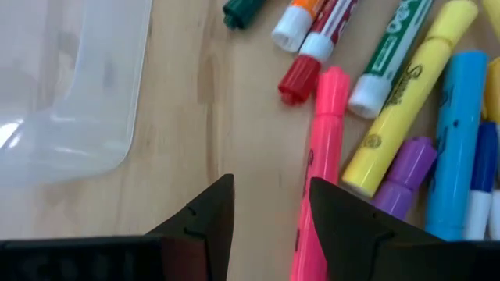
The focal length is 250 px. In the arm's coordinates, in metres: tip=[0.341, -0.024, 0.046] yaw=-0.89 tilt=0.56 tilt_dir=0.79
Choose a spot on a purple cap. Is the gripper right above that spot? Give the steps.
Purple cap: at (407, 172)
Spot straight below the gripper: (274, 189)
Error right in the image ≈ 0.068 m
Error up in the image ≈ 0.008 m
Image right, in the arm's axes = (cos(yaw), sin(yaw)) = (cos(-0.89), sin(-0.89)) = (0.629, -0.777)
Image up, in the arm's axes = (-sin(yaw), cos(yaw)) = (0.777, 0.629)
Move = error right × image right + error up × image up = 0.068 × (0.629, -0.777) + 0.008 × (0.777, 0.629) = (0.049, -0.048) m
Goal = tip + move = (0.341, -0.024) + (0.049, -0.048) = (0.390, -0.072) m
Distance to move = √(0.049² + (-0.048)²) = 0.069 m
Lined up (within 0.02 m)? 0.069 ≥ 0.02, so no
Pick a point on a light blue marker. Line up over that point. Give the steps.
Light blue marker: at (455, 148)
Spot straight below the gripper: (274, 189)
Error right in the image ≈ 0.093 m
Error up in the image ≈ 0.020 m
Image right, in the arm's axes = (cos(yaw), sin(yaw)) = (cos(-0.89), sin(-0.89)) = (0.629, -0.777)
Image up, in the arm's axes = (-sin(yaw), cos(yaw)) = (0.777, 0.629)
Move = error right × image right + error up × image up = 0.093 × (0.629, -0.777) + 0.020 × (0.777, 0.629) = (0.074, -0.060) m
Goal = tip + move = (0.341, -0.024) + (0.074, -0.060) = (0.415, -0.084) m
Distance to move = √(0.074² + (-0.060)²) = 0.095 m
Lined up already (within 0.02 m)? 0.095 ≥ 0.02, so no
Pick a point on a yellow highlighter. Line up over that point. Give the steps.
Yellow highlighter: at (408, 97)
Spot straight below the gripper: (274, 189)
Error right in the image ≈ 0.071 m
Error up in the image ≈ 0.047 m
Image right, in the arm's axes = (cos(yaw), sin(yaw)) = (cos(-0.89), sin(-0.89)) = (0.629, -0.777)
Image up, in the arm's axes = (-sin(yaw), cos(yaw)) = (0.777, 0.629)
Move = error right × image right + error up × image up = 0.071 × (0.629, -0.777) + 0.047 × (0.777, 0.629) = (0.081, -0.026) m
Goal = tip + move = (0.341, -0.024) + (0.081, -0.026) = (0.422, -0.050) m
Distance to move = √(0.081² + (-0.026)²) = 0.085 m
Lined up already (within 0.02 m)? 0.085 ≥ 0.02, so no
